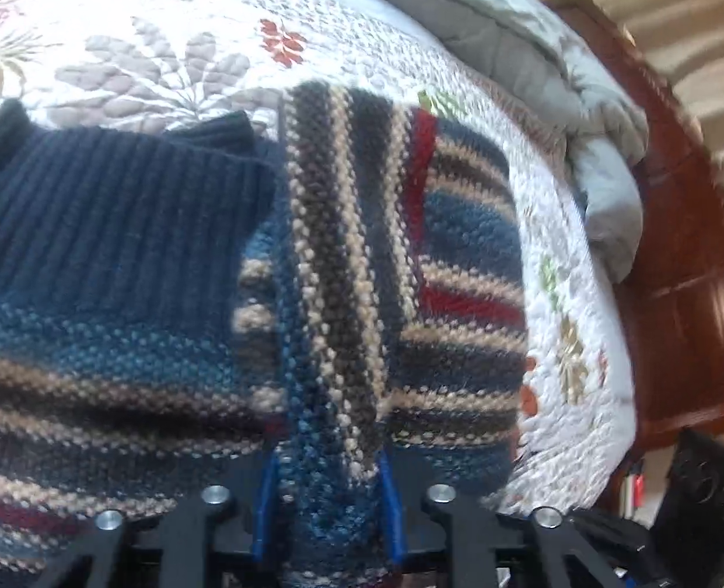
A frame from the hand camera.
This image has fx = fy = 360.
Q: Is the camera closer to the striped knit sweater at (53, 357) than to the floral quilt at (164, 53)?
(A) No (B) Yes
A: (B)
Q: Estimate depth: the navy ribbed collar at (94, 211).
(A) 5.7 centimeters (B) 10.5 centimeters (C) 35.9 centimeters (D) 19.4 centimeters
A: (B)
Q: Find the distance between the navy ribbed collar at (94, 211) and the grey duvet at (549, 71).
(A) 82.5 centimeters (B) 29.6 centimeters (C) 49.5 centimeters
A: (A)
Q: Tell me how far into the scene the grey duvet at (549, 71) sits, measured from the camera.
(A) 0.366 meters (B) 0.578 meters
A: (B)
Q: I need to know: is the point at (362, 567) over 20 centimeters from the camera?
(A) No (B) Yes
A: (A)
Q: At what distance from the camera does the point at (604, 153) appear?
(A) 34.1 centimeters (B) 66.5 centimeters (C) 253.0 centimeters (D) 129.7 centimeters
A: (B)
